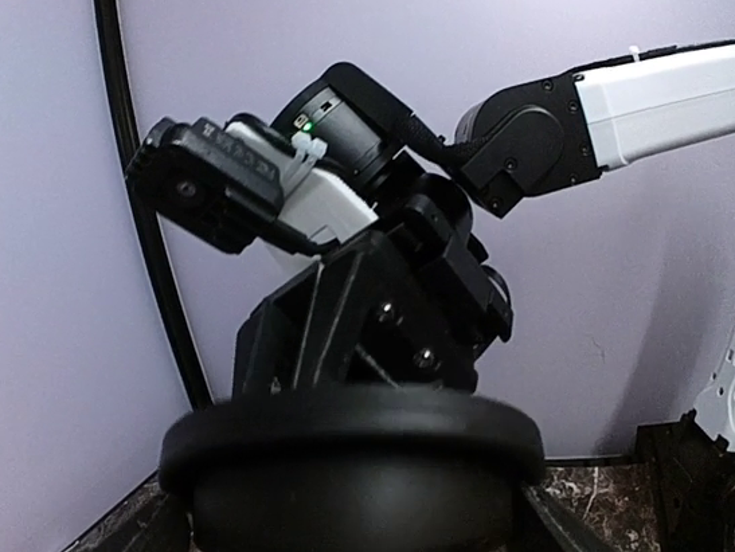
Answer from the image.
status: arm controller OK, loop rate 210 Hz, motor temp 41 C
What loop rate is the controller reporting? The controller reports a loop rate of 210 Hz.
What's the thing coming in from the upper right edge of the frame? It's a segment of a robot arm.
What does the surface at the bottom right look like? It's a dark brown, marbled or stone-patterned surface with lighter veins.
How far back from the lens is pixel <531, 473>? 0.089 metres, roughly.
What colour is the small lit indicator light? The lit indicator is green.
